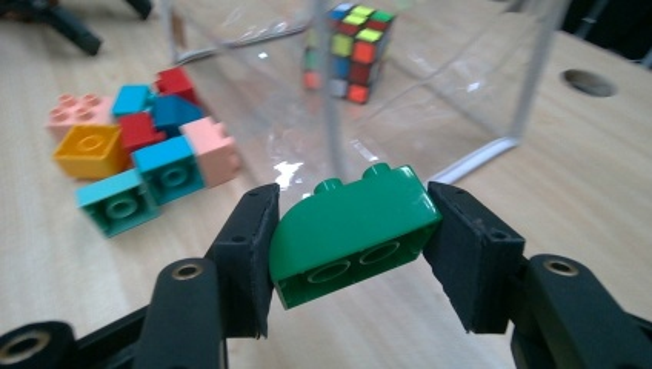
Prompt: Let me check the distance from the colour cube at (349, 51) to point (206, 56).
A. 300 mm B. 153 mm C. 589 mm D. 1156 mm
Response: B. 153 mm

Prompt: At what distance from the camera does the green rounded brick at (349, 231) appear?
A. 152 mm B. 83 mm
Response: B. 83 mm

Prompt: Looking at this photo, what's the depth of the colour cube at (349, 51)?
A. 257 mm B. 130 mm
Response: A. 257 mm

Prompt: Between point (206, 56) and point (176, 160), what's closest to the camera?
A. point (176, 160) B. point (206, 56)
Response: A. point (176, 160)

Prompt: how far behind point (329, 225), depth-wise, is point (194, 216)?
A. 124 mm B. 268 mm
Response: A. 124 mm

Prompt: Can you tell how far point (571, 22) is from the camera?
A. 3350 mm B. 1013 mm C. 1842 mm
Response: C. 1842 mm

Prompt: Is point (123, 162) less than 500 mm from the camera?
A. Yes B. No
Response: A. Yes

